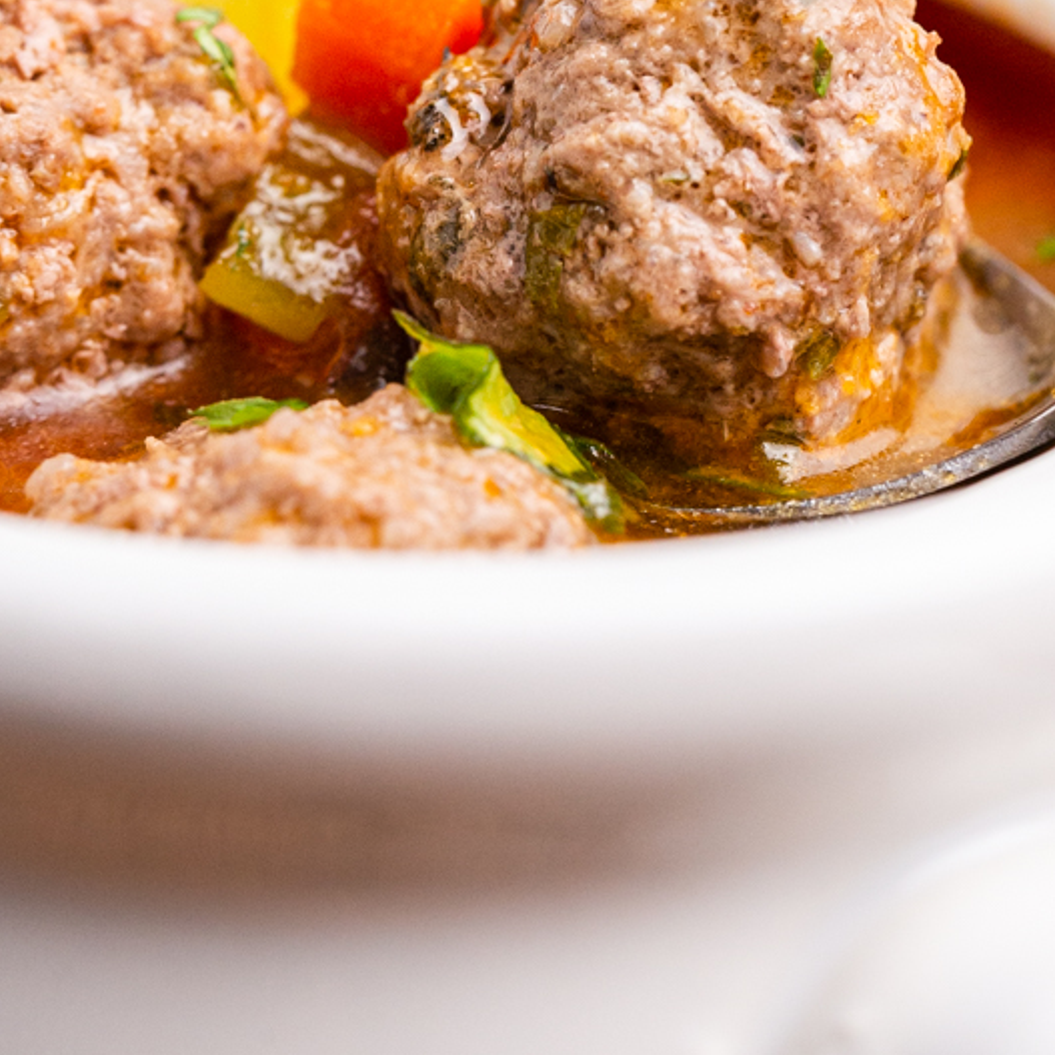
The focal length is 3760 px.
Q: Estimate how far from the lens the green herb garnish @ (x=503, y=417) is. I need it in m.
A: 0.243 metres
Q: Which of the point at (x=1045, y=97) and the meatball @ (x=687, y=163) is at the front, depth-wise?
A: The meatball @ (x=687, y=163)
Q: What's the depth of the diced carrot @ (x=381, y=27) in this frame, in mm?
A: 287 millimetres
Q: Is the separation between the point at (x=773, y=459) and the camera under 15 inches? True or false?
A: True
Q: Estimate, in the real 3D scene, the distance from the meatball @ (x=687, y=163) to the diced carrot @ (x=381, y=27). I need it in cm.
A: 4.8 centimetres
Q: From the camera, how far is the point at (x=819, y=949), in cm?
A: 21.7 centimetres
